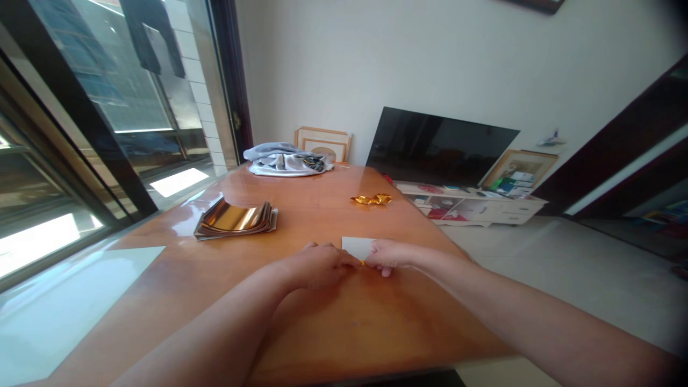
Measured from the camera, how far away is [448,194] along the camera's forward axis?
171.9 centimetres

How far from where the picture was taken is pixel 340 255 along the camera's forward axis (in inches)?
11.30

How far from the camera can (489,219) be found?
6.530 feet

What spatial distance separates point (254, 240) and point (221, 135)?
50.08 inches

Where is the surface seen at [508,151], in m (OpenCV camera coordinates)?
(1.657, -0.638, 1.747)

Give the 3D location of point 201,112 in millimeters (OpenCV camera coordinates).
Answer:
(-953, -756, 1138)

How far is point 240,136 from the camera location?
1216 millimetres

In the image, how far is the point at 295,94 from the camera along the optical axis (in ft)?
4.569

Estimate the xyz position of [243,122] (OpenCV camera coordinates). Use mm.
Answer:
(-706, -702, 1192)

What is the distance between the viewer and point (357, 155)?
1.556 meters

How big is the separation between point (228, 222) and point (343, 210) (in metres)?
0.322

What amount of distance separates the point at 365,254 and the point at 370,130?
1349mm

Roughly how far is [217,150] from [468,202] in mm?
2380

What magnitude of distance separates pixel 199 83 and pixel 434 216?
2.371 meters

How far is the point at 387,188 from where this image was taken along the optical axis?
2.752ft

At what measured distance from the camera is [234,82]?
39.70 inches

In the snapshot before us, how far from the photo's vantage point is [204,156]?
2669 millimetres
